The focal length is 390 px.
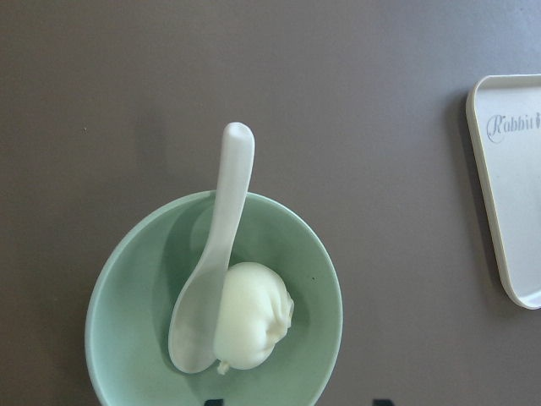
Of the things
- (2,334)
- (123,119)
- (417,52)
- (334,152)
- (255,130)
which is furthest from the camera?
(417,52)

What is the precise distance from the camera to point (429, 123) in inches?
13.71

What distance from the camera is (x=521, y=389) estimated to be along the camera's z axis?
35.9 centimetres

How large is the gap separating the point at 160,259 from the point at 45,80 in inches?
4.86

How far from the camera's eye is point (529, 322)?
373 mm

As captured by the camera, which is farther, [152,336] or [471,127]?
[471,127]

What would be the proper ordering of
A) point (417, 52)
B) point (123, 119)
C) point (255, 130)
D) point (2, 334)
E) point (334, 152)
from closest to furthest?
1. point (2, 334)
2. point (123, 119)
3. point (255, 130)
4. point (334, 152)
5. point (417, 52)

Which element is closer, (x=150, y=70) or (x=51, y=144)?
(x=51, y=144)

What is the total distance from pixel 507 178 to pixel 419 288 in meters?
0.153

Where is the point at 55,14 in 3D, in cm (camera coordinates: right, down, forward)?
(-12.9, -11.4, 23.4)

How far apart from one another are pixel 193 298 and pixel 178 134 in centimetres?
10.5

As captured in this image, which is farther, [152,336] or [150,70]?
[150,70]

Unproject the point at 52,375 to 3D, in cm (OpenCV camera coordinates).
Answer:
(-11.9, 9.3, 21.4)

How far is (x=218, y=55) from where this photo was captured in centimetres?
27.3

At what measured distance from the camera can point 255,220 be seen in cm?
23.2

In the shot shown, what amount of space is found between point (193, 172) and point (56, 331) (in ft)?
0.395

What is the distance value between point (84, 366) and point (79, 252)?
6.4cm

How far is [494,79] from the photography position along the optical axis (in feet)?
1.241

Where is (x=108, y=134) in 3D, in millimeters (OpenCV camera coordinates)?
(-98, -43, 239)

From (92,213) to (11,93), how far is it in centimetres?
8.0

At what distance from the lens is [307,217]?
28.8cm

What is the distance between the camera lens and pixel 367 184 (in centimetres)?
31.4

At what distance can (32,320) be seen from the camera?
21.2cm
